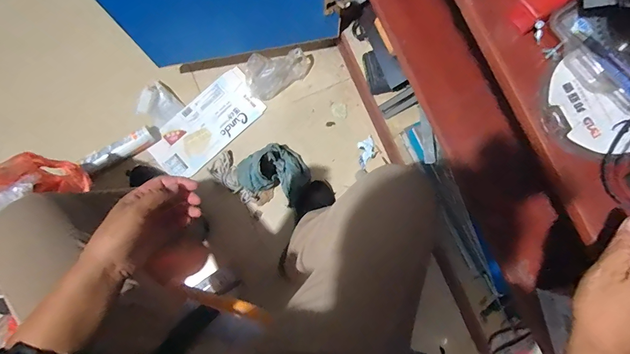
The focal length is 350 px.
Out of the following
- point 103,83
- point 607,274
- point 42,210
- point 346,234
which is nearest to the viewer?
point 607,274

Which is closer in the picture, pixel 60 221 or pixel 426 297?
pixel 60 221

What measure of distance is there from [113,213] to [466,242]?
2.395 ft

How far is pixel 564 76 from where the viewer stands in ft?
1.33

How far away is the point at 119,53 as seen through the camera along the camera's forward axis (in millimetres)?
1444

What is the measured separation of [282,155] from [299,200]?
13.0 centimetres

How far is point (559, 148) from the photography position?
15.84 inches

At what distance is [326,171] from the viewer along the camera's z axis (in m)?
0.95

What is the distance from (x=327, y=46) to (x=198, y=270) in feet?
2.39

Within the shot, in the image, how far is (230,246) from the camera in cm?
95.8

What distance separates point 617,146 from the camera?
38.8 centimetres

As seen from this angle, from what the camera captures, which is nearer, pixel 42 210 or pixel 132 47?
pixel 42 210

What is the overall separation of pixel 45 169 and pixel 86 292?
50.5 cm

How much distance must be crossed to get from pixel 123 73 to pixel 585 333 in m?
1.74

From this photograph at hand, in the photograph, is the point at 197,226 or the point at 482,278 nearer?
the point at 482,278

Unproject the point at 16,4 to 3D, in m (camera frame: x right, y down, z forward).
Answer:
(-1.006, -0.584, 1.194)

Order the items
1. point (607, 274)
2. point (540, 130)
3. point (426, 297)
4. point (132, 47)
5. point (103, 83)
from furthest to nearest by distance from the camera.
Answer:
point (103, 83) → point (132, 47) → point (426, 297) → point (540, 130) → point (607, 274)

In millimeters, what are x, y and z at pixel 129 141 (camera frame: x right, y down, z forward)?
(-498, -94, 950)

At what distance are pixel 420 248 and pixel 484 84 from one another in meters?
0.33

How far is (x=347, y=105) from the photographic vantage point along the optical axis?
1.01 metres

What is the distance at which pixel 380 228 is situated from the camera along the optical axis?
0.51 m

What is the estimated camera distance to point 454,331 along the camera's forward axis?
922mm

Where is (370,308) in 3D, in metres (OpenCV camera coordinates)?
(0.074, 0.176, 0.472)
